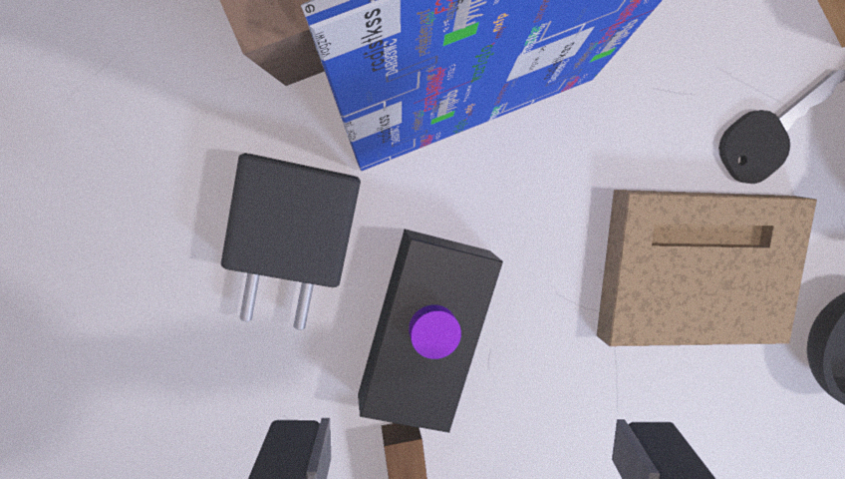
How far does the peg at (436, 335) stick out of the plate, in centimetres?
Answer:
0.7
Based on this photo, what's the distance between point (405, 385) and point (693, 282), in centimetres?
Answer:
12.0
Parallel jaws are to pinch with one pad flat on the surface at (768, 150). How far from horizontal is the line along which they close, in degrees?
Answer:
90
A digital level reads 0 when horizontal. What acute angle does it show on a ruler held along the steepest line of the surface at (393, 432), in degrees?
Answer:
90
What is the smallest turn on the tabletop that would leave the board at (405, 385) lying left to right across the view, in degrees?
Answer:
74
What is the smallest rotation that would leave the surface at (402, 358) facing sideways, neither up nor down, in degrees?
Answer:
90
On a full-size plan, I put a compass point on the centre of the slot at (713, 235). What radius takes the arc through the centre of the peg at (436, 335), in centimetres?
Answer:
11.6
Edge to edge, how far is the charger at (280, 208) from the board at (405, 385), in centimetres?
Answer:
1.9
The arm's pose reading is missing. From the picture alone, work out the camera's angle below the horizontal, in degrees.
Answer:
75
